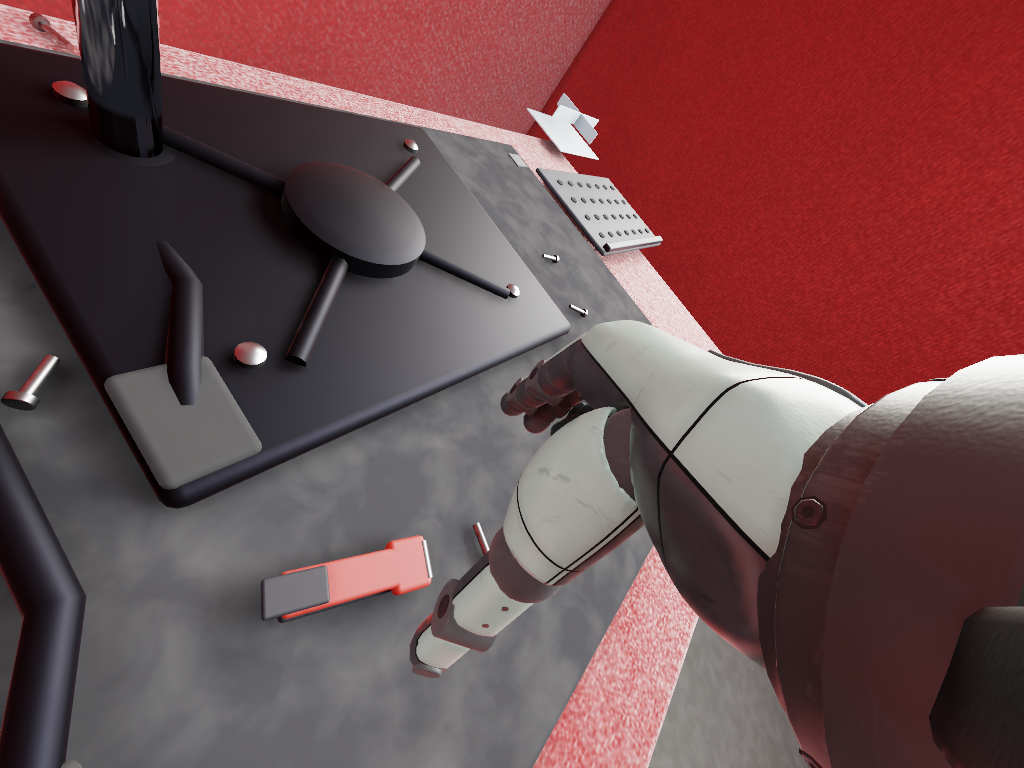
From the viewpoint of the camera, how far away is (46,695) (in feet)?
0.546

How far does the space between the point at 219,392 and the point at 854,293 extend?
2195mm

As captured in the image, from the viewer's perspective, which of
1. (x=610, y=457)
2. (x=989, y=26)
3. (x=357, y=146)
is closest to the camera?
(x=610, y=457)

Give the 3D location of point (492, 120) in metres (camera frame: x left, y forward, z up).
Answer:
(0.101, 2.054, 1.361)

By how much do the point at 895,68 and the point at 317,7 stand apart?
1.965 metres

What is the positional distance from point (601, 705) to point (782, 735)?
170.0 centimetres

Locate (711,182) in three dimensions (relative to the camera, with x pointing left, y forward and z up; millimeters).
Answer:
(-928, 1852, 938)

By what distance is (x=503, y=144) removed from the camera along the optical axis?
825mm

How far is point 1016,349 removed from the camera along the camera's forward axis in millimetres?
1457

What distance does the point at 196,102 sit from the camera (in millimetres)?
385

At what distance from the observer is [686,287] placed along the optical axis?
206.1cm

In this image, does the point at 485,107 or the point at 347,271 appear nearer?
the point at 347,271

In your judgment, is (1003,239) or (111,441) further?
(1003,239)

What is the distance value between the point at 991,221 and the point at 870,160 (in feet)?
1.446

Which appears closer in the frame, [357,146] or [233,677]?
[233,677]

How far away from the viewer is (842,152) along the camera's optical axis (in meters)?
1.563

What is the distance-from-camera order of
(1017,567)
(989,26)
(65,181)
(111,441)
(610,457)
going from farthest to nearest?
(989,26), (65,181), (111,441), (610,457), (1017,567)

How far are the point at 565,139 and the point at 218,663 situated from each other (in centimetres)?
122.4

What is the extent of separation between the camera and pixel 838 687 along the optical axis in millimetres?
37

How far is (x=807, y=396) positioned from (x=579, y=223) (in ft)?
2.744

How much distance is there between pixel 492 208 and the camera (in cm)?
66.0

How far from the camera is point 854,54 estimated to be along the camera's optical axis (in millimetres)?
1464

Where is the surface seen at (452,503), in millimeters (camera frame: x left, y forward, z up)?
(52, 349, -105)
